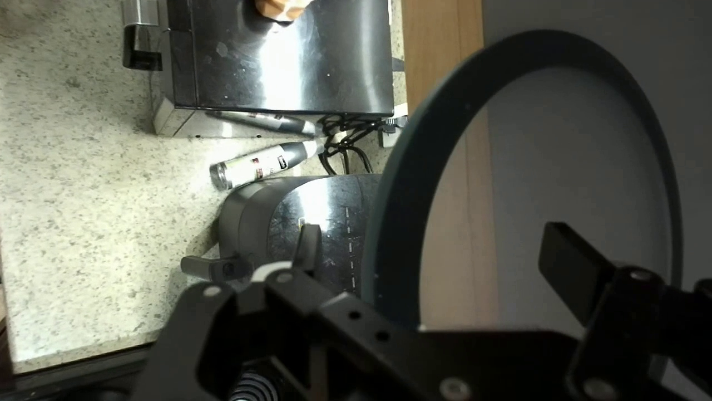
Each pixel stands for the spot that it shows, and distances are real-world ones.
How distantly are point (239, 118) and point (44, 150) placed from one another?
32.6cm

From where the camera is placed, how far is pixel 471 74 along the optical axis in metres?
0.185

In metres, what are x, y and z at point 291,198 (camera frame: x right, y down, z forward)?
(-0.089, -0.004, 0.536)

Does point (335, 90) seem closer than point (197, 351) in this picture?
No

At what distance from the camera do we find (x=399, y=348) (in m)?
0.080

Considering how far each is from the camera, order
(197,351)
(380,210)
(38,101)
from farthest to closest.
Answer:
(38,101)
(380,210)
(197,351)

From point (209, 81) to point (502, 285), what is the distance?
0.422 meters

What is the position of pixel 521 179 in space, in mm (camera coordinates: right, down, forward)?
(86, -12, 216)

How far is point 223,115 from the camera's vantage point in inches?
21.29

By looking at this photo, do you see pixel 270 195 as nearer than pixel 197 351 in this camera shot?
No

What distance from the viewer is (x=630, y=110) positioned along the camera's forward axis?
0.250 meters

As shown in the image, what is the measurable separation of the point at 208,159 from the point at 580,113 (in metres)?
0.667

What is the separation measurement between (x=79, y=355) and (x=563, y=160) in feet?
2.499

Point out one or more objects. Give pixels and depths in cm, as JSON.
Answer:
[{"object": "plate", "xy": [550, 167], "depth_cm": 22.4}]

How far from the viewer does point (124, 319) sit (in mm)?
693

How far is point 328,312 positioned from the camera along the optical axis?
9.2 cm

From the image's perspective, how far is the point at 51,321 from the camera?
0.643m

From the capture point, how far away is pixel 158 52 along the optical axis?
539 millimetres
